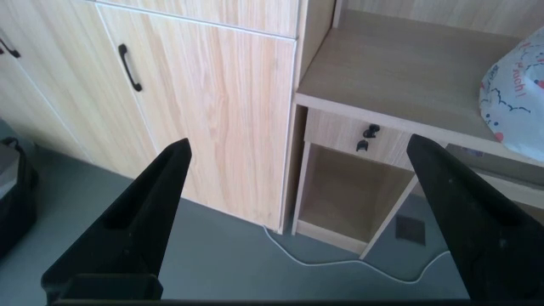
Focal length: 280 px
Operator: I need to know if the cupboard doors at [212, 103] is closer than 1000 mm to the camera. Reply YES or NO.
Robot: YES
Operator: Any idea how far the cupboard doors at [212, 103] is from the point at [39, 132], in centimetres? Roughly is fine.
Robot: about 90 cm
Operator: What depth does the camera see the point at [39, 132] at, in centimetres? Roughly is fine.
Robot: about 111 cm
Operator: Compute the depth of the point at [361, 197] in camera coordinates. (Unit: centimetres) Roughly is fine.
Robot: about 106 cm
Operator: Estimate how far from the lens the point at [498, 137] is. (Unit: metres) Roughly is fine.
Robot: about 0.50 m
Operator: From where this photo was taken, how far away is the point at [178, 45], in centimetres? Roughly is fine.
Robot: about 57 cm
